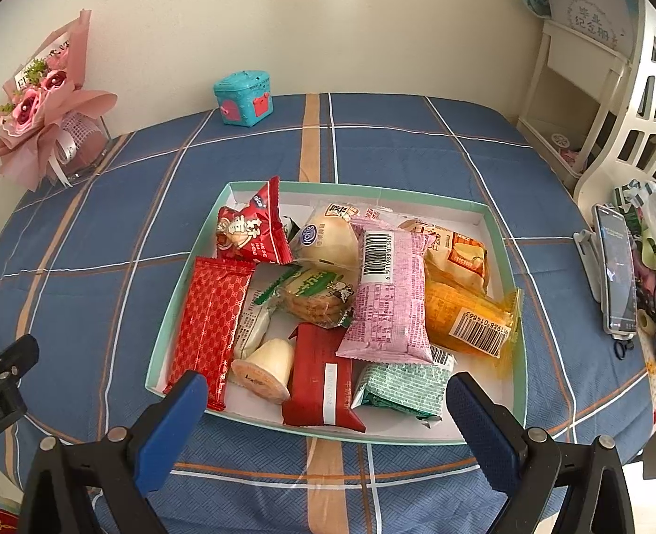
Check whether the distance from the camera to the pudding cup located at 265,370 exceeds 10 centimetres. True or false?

True

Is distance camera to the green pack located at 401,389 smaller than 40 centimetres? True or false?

True

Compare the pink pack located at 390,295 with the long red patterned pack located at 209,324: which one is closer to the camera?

The pink pack

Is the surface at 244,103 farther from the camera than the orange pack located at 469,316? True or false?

True

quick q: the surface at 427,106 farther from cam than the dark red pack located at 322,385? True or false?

True

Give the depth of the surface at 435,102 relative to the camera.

49.1 centimetres

